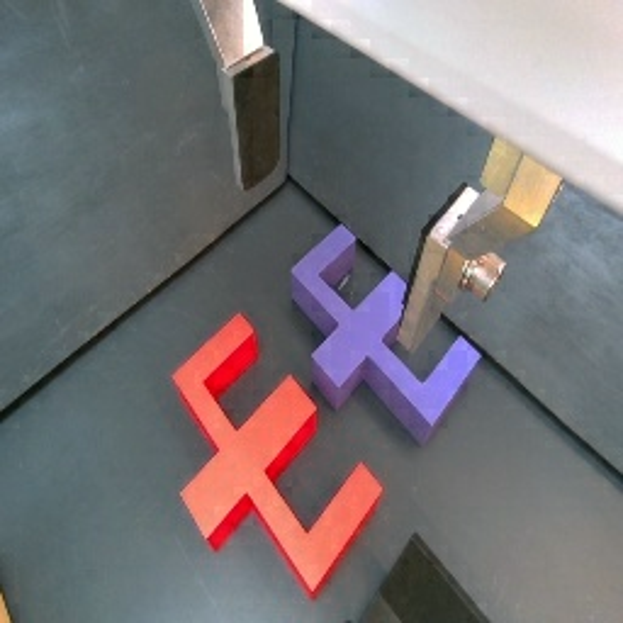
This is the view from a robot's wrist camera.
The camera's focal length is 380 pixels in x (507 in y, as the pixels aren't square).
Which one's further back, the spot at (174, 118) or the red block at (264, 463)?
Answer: The spot at (174, 118)
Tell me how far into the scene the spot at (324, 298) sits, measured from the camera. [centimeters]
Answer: 33.1 centimeters
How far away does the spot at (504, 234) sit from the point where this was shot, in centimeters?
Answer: 10.0 centimeters
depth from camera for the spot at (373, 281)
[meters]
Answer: 0.380 meters
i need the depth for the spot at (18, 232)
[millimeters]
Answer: 299 millimeters
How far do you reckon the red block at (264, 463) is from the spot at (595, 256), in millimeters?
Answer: 275 millimeters
